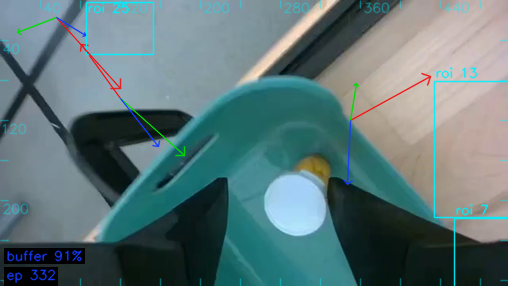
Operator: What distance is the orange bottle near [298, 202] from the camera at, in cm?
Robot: 10.1
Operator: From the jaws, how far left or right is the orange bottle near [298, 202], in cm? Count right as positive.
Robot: 0.6
